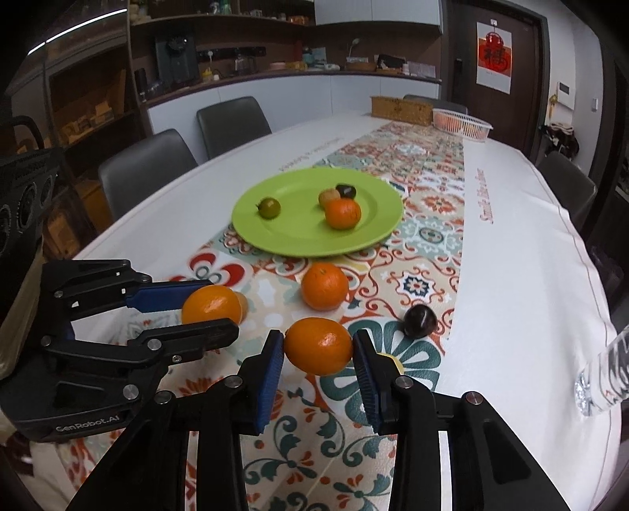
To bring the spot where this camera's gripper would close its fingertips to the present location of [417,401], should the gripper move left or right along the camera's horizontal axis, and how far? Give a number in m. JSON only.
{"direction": "right", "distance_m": 0.030}

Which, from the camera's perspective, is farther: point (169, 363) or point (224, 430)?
point (169, 363)

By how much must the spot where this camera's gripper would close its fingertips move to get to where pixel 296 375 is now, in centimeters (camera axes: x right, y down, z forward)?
(-1.7, 4.1, 3.8)

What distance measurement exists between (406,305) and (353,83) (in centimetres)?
206.0

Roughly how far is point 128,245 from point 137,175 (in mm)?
564

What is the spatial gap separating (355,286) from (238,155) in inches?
19.90

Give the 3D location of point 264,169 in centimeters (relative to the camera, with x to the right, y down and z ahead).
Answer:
(-11.0, -20.7, 45.6)

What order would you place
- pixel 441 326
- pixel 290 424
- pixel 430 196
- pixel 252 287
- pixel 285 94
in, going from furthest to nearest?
pixel 285 94
pixel 430 196
pixel 252 287
pixel 441 326
pixel 290 424

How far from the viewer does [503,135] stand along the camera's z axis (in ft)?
4.837

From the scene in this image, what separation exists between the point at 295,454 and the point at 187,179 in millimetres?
561

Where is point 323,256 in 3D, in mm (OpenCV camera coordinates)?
(5, -14, 229)

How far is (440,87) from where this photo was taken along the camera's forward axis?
1.276m

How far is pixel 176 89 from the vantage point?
2.986 ft

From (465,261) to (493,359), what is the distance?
0.121 metres

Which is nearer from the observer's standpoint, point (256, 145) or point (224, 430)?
point (224, 430)

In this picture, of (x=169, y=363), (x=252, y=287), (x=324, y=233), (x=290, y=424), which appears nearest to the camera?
(x=169, y=363)

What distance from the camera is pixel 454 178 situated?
40.4 cm

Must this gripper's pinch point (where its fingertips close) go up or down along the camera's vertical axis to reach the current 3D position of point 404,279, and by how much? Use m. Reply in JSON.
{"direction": "up", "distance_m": 0.028}

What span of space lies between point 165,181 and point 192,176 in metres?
0.382

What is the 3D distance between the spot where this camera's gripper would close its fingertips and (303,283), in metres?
0.077

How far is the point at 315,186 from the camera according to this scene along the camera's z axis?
361 mm

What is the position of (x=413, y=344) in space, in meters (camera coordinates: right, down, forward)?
(0.076, 0.059, 0.178)

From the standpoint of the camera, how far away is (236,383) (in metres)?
0.074

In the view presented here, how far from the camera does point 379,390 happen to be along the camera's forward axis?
0.073 meters

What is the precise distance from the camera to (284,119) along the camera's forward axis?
4.367ft

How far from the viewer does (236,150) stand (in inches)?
23.31
